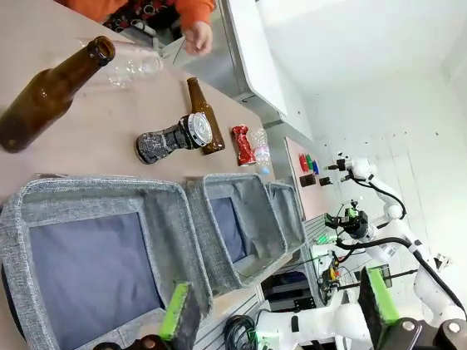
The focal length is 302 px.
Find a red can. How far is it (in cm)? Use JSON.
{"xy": [241, 144], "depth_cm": 88.6}
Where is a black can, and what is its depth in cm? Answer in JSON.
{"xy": [170, 140], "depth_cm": 47.6}
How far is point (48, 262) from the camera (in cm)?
28.8
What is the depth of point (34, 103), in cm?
21.5
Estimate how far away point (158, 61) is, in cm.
49.7
